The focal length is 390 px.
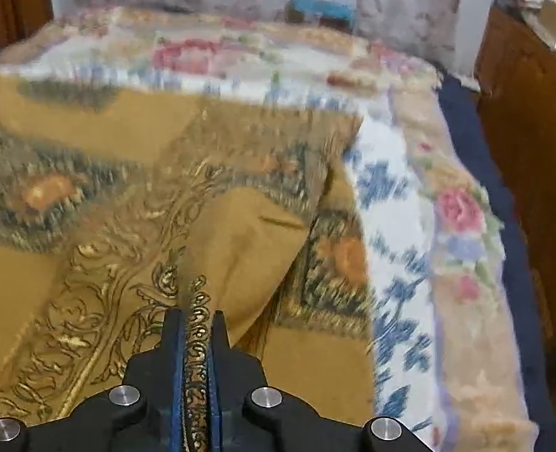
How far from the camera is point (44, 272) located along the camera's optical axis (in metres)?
0.16

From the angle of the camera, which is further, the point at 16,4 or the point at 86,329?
the point at 16,4

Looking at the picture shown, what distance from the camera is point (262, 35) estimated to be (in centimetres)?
117.2

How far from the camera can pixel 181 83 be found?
325mm

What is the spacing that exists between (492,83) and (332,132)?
1849 millimetres

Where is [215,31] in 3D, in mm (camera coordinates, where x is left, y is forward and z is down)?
(181, 1163, -646)

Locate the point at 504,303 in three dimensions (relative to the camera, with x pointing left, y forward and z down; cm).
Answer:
(-38.6, 55.9, 12.5)

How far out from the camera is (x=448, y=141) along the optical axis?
884mm

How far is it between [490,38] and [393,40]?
550mm

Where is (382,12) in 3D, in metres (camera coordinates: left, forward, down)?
(-0.580, 1.703, -1.048)

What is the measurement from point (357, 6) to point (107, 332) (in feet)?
6.57

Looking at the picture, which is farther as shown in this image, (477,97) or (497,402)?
(477,97)

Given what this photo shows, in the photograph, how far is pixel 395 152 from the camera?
0.30 meters

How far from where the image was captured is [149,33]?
1124 mm

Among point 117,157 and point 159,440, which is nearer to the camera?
point 159,440

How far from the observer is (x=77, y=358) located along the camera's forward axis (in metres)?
0.14

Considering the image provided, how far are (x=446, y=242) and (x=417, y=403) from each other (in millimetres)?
524

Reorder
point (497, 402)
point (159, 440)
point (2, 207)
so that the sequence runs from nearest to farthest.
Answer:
point (159, 440)
point (2, 207)
point (497, 402)

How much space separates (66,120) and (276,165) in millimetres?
159

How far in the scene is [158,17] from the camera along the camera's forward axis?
3.925ft

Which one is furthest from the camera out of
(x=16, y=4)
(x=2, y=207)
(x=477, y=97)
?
(x=477, y=97)

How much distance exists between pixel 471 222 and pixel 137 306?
682mm

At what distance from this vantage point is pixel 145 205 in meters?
0.20
